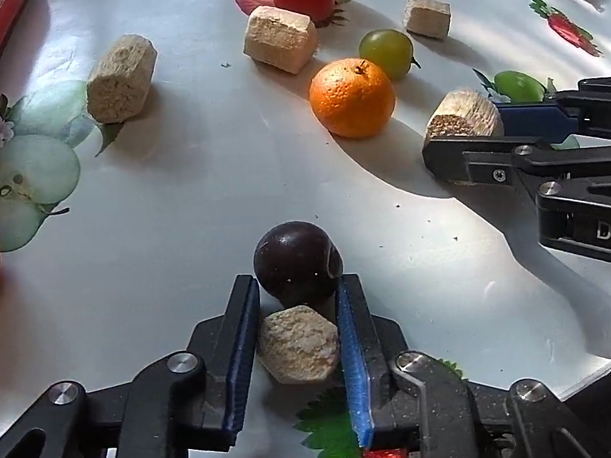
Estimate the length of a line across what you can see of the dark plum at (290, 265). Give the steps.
True span ≈ 2.7 cm
Opposite edges: (253, 258), (341, 275)
Span in the image = √((341 − 253)² + (275 − 258)²) = 90 px
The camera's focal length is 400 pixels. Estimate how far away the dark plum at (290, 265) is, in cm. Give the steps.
Distance = focal length × true span / span in the image = 400 × 2.7 / 90 = 12.0 cm
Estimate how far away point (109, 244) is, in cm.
13.2
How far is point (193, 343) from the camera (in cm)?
9.0
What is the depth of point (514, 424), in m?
0.06
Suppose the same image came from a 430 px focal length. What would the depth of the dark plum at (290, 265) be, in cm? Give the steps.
Distance = focal length × true span / span in the image = 430 × 2.7 / 90 = 12.9 cm
